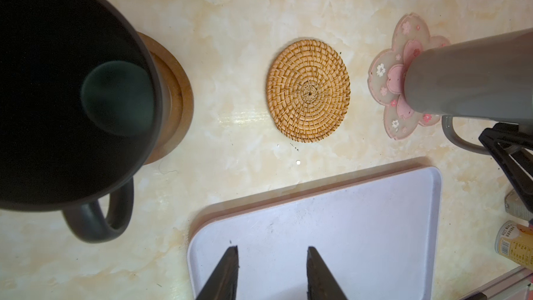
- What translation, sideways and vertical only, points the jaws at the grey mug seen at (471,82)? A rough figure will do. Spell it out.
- Right one hundred ninety-four millimetres, then up fifty-one millimetres.
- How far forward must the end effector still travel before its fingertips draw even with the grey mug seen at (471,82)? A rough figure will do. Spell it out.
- One hundred thirty millimetres.
